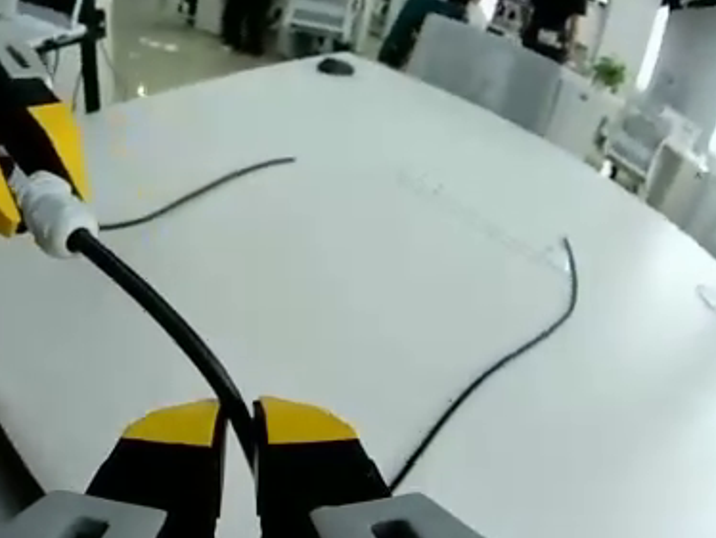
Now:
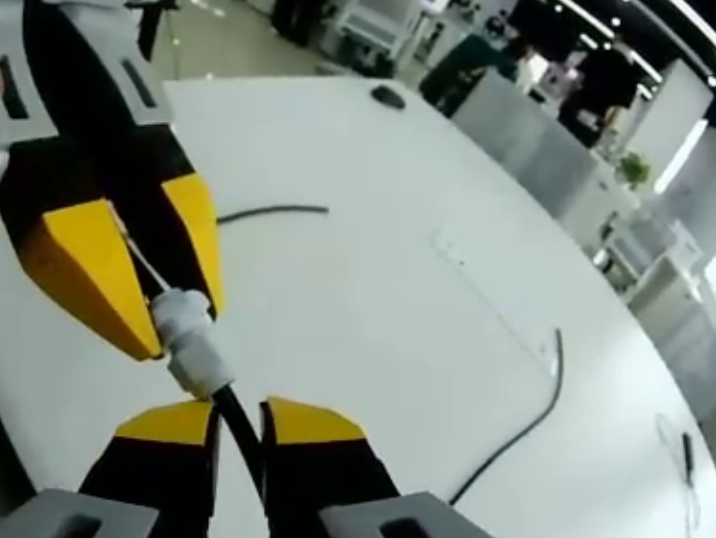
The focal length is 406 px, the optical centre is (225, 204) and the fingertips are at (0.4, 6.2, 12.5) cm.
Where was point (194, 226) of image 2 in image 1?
[56, 135]
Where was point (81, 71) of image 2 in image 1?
out of view
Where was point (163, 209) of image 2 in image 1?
[30, 126]
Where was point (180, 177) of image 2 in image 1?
[45, 104]
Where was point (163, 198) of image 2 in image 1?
[29, 117]
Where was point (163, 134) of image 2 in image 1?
[29, 82]
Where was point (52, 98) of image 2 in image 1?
out of view
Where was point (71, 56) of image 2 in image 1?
out of view
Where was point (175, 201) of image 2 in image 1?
[39, 119]
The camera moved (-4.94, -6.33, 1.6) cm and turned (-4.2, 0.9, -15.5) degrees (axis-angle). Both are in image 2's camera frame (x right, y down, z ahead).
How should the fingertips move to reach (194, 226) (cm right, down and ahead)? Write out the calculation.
Same point in image 1: (56, 135)
Lens distortion: small
Corrected for the turn = (56, 135) rotated by (4.2, -0.9, 15.5) degrees = (75, 59)
Disparity in y = 59 − 226 = -167 px
Pixels from centre = 59 − 204 = -145 px
Depth = (focal length × move down − pixels from centre × move ahead) ÷ disparity = (406 × (-6.33) − (-145) × 1.6) ÷ (-167) = (-2569.98 − (-232)) ÷ (-167) = -2337.98 ÷ (-167) = 14.0 cm
Right of the camera = (x − centre x) × depth ÷ focal length = (194 − 225) × 14.0 ÷ 406 = -1.1 cm
Down from the camera = (y − centre y) × depth ÷ focal length = (226 − 204) × 14.0 ÷ 406 = 0.8 cm
Offset = (right, down, depth) − fingertips = (-1.1, 0.8, 14.0) − (0.4, 6.2, 12.5) = (-1.5, -5.4, 1.5) cm
Would the fingertips close on that exact spot? no
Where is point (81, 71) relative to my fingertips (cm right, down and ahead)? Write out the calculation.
Same point in image 1: out of view, so can't triangulate
Depth by eye ≈ 13.5 cm
Right of the camera ≈ -5.2 cm
Down from the camera ≈ -4.8 cm
Offset = (right, down, depth) − fingertips = (-5.2, -4.8, 13.5) − (0.4, 6.2, 12.5) = (-5.6, -11.0, 1.0) cm
Would the fingertips close on that exact spot? no
